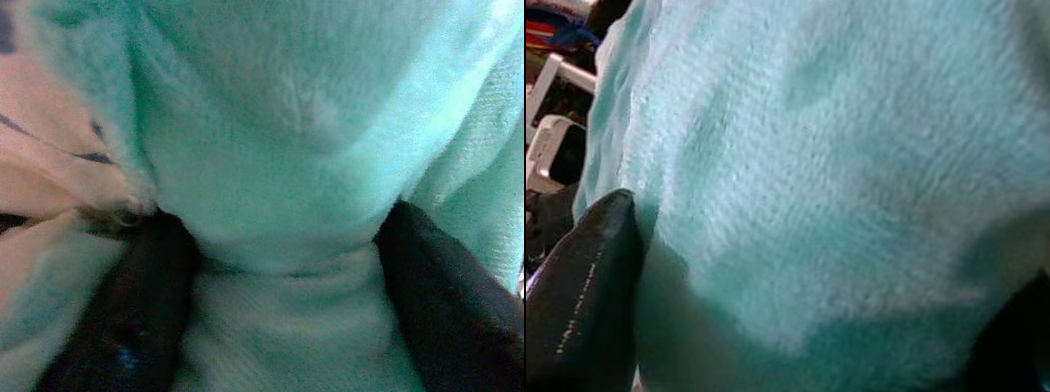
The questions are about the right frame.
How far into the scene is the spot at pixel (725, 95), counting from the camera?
That's 70 mm.

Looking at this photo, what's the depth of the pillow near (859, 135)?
The depth is 59 mm.

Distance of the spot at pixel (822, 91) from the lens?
61 mm, roughly.

